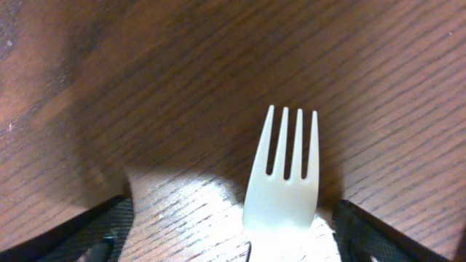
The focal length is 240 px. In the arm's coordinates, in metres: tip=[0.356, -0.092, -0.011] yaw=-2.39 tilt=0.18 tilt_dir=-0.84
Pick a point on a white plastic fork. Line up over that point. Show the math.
White plastic fork: at (280, 202)
Where the gripper would land: (230, 214)
Error right in the image ≈ 0.020 m
Error up in the image ≈ 0.008 m
Image right, in the arm's axes = (cos(yaw), sin(yaw)) = (cos(-2.39), sin(-2.39)) = (-0.731, -0.683)
Image up, in the arm's axes = (-sin(yaw), cos(yaw)) = (0.683, -0.731)
Move = error right × image right + error up × image up = 0.020 × (-0.731, -0.683) + 0.008 × (0.683, -0.731) = (-0.009, -0.020) m
New position = tip + move = (0.356, -0.092) + (-0.009, -0.020) = (0.347, -0.112) m
Length of the move = √((-0.009)² + (-0.020)²) = 0.022 m
Already lined up (within 0.02 m)? 0.022 ≥ 0.02, so no
